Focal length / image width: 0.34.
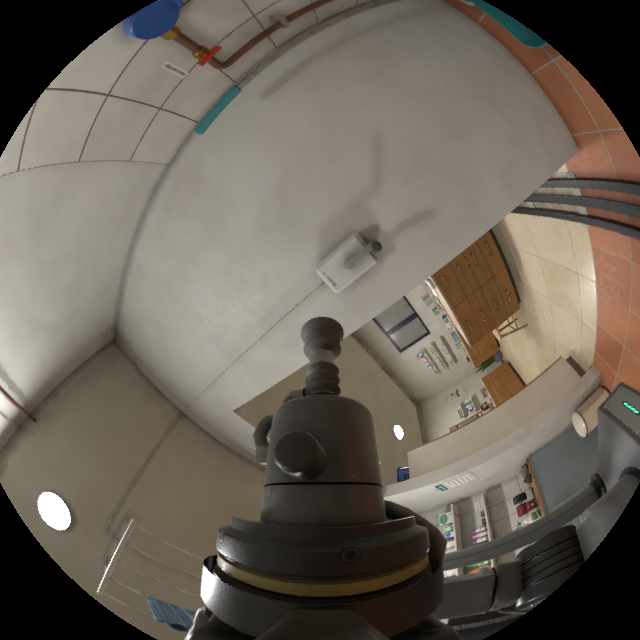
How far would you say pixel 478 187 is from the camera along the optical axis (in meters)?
0.445

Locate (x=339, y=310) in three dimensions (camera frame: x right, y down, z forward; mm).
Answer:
(64, -31, 711)

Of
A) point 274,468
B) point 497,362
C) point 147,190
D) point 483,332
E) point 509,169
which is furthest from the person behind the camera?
point 497,362

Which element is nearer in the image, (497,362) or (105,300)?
(105,300)

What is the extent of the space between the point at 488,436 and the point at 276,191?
2.317 metres

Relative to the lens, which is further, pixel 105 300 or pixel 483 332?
pixel 483 332

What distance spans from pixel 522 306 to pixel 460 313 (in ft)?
3.211

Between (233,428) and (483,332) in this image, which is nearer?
(233,428)

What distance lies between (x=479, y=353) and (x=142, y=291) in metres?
5.429

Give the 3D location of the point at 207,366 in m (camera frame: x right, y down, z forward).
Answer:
(-0.559, 0.231, 0.959)

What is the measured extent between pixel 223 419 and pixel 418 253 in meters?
1.355

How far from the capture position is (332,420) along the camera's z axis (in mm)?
61

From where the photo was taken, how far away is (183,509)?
79.6cm

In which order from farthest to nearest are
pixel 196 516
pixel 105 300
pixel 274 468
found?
pixel 196 516 → pixel 105 300 → pixel 274 468

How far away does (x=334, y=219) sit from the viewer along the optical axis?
58.3 cm

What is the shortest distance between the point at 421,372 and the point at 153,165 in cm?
571.6

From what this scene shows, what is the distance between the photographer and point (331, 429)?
0.192 ft

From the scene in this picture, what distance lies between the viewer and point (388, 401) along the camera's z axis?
13.499ft

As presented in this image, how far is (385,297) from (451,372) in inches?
210.84

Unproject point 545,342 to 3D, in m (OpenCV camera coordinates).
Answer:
(2.591, 0.259, 1.501)

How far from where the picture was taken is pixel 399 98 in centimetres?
36.4

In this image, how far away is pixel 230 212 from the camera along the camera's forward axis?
612 millimetres

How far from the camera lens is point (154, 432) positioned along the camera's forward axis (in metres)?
1.006
